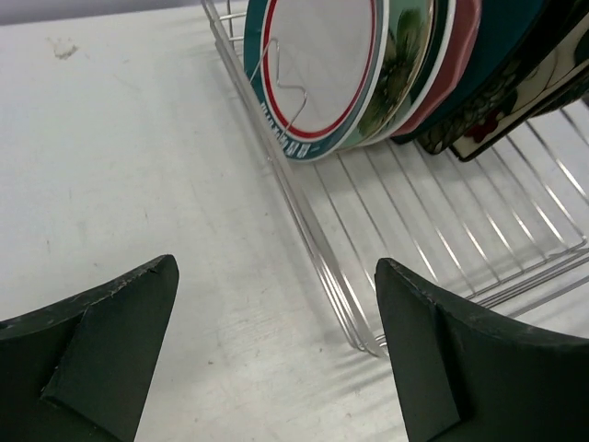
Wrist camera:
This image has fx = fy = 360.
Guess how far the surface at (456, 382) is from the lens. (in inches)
~3.0 in
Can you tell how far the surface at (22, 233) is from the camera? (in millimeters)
~323 mm
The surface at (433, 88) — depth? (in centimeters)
~28.8 cm
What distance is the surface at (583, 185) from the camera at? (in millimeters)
~434 mm
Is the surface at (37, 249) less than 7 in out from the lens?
no
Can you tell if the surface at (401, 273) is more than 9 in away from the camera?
no
